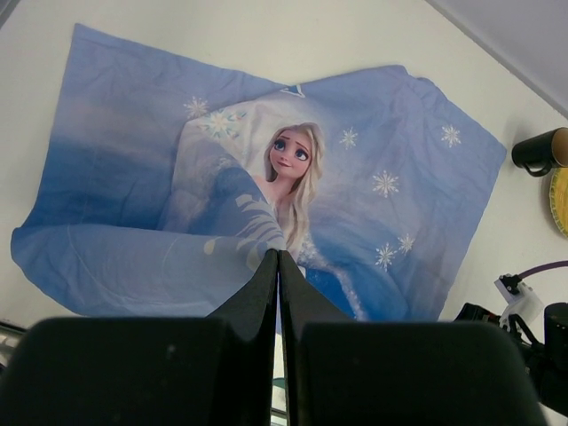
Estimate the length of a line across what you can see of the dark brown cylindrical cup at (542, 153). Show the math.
Physical span: about 6.5 cm
Edges: (537, 136), (549, 171)
Span in the image = sqrt((549 - 537)^2 + (171 - 136)^2) = 37 px
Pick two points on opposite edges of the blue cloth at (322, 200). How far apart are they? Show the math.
Physical span: about 65.6 cm
Edges: (46, 165), (479, 221)
Span in the image = sqrt((479 - 46)^2 + (221 - 165)^2) = 437 px
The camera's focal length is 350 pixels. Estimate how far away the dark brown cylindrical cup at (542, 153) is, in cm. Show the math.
Distance from the camera = focal length * physical span / span in the image = 350 * 6.5 / 37 = 61.5 cm
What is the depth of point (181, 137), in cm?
44.5
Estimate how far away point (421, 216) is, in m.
0.552
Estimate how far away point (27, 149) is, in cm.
39.0
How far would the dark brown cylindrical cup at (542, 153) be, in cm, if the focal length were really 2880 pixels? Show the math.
Distance from the camera = focal length * physical span / span in the image = 2880 * 6.5 / 37 = 505.9 cm
